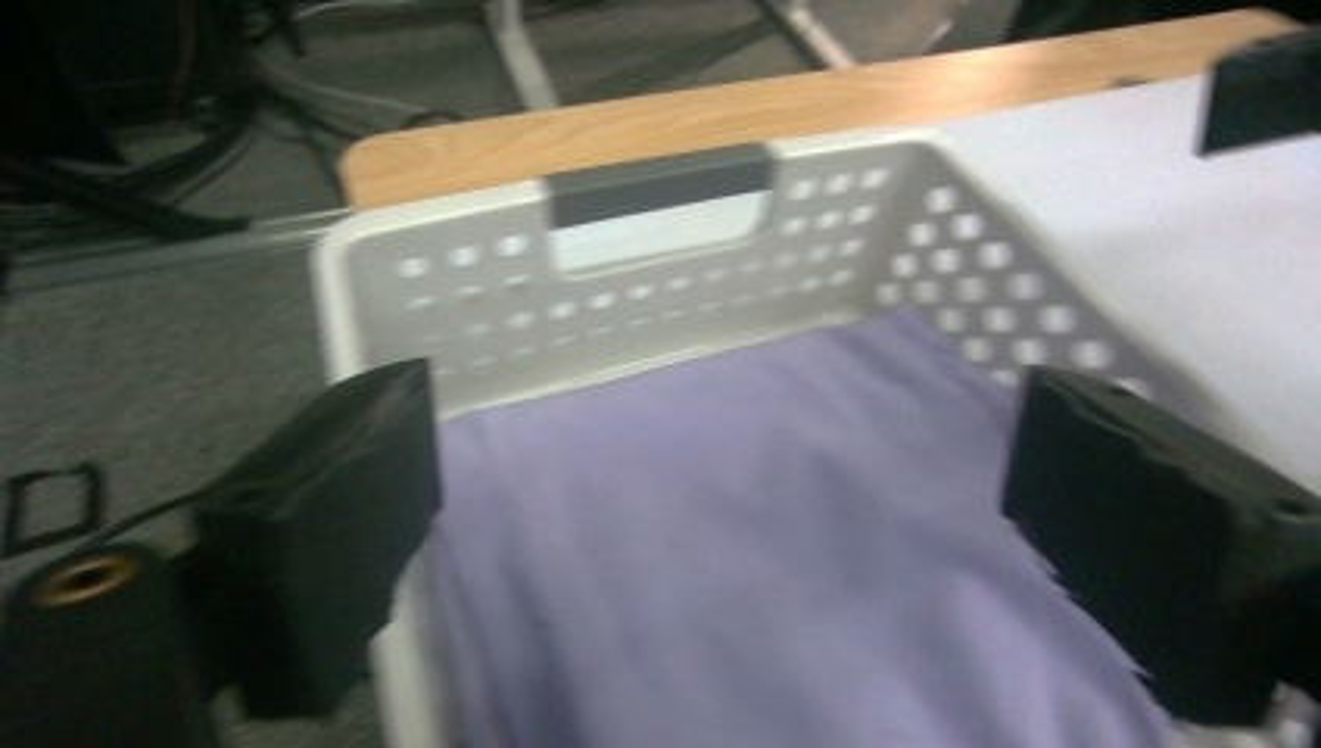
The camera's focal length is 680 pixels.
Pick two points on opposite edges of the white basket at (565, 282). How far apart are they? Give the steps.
Physical span ≈ 21.3 cm
Opposite edges: (316, 281), (1054, 268)
Span in the image = sqrt((1054 - 316)^2 + (281 - 268)^2) = 738 px
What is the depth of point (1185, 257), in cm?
34.8
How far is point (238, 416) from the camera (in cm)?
94.4
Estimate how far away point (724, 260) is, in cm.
24.5
